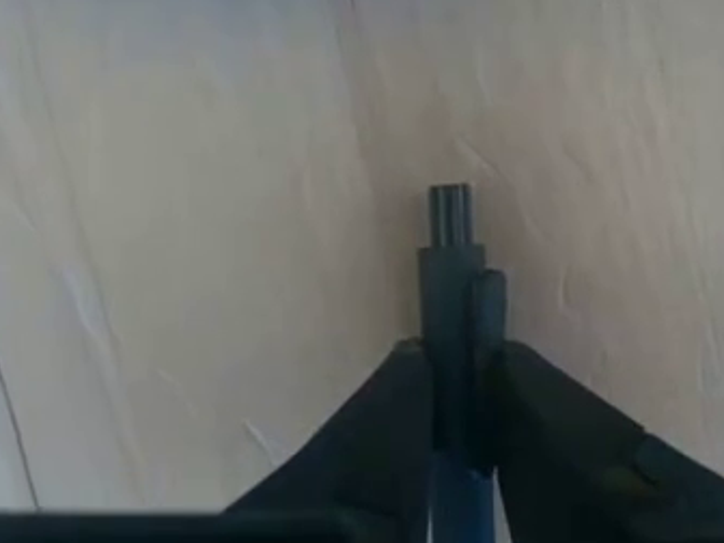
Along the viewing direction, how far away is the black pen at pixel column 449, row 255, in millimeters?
102

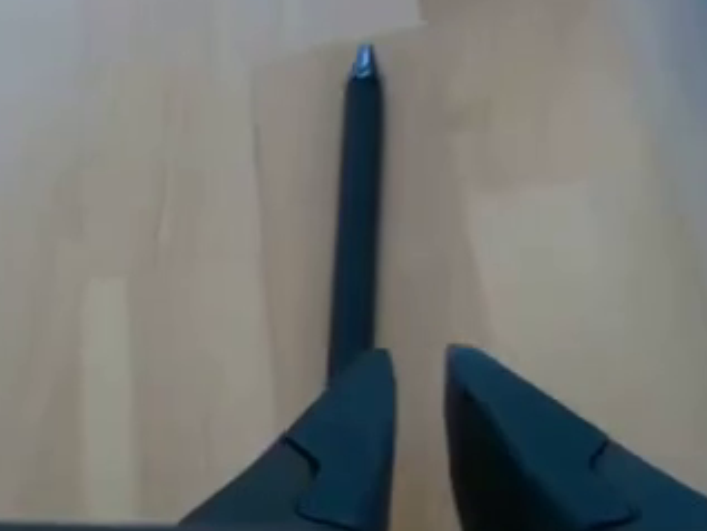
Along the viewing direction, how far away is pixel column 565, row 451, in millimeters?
72

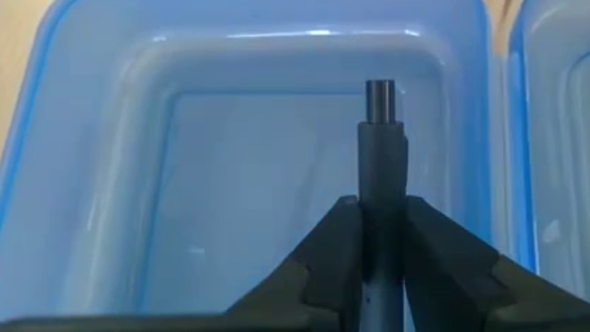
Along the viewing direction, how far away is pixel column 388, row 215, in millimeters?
92

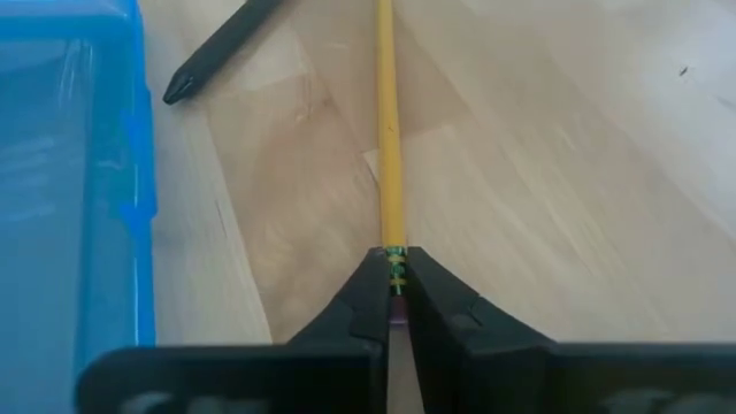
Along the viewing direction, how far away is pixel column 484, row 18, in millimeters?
168

